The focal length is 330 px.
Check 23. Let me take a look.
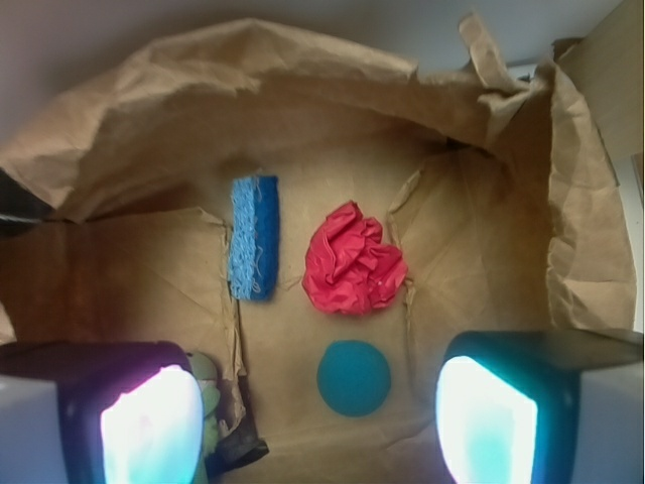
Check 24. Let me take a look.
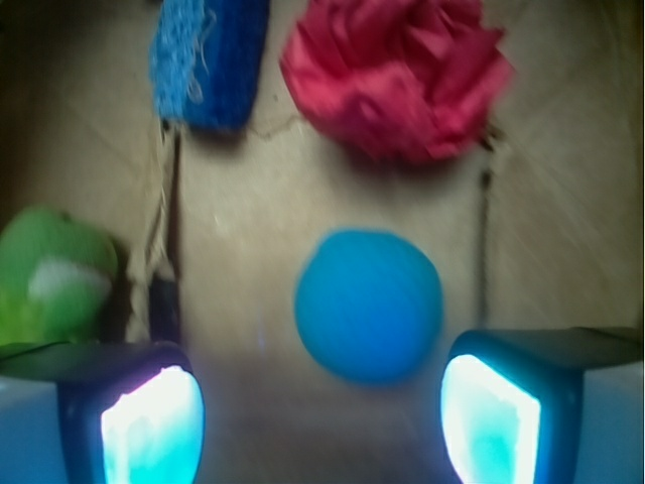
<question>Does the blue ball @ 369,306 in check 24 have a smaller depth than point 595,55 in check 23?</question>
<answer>Yes.</answer>
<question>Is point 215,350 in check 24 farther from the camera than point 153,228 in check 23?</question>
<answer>No.</answer>
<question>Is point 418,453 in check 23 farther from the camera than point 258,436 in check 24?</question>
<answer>Yes.</answer>
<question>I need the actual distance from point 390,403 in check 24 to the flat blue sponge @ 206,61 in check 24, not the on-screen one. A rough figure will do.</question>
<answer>118 mm.</answer>
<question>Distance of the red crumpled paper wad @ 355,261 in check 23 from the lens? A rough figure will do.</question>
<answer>167 mm.</answer>
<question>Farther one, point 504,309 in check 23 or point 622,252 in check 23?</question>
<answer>Point 504,309 in check 23.</answer>
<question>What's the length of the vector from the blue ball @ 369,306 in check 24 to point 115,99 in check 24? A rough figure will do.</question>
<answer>113 mm.</answer>
